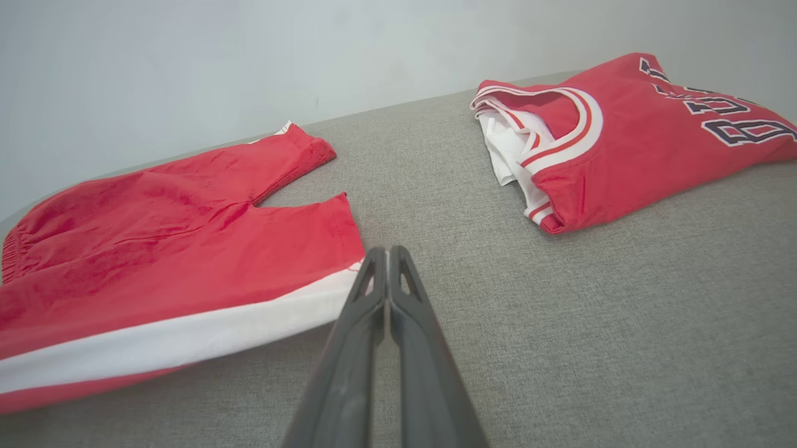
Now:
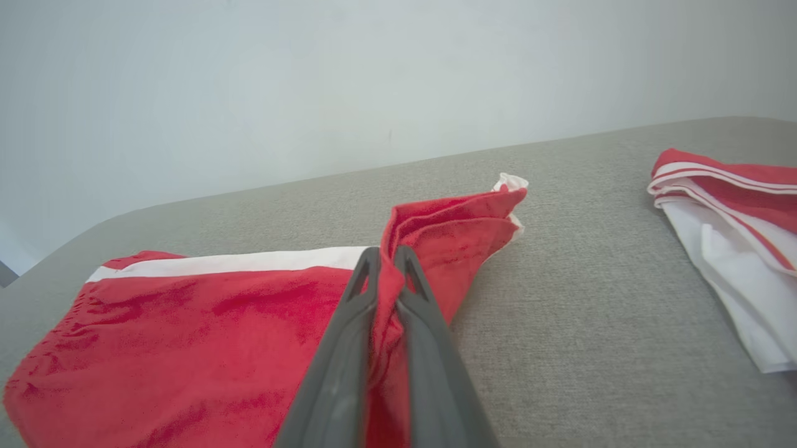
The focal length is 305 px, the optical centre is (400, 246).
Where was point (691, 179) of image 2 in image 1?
[491, 95]
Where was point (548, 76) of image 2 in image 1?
[440, 47]
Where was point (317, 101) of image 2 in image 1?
[245, 70]
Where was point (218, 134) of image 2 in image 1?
[152, 105]
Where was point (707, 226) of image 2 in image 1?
[492, 119]
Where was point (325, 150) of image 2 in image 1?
[256, 117]
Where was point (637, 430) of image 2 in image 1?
[425, 218]
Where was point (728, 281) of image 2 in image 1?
[494, 144]
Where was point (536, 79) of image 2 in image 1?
[430, 49]
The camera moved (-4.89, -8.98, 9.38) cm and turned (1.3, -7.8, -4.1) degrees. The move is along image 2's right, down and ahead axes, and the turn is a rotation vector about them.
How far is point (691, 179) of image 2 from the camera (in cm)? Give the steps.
In image 1: (491, 95)
Lens distortion: too large to triangulate
Estimated depth ≈ 19.0 cm
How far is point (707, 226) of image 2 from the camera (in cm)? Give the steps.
In image 1: (492, 119)
Lens distortion: too large to triangulate
Estimated depth ≈ 16.7 cm
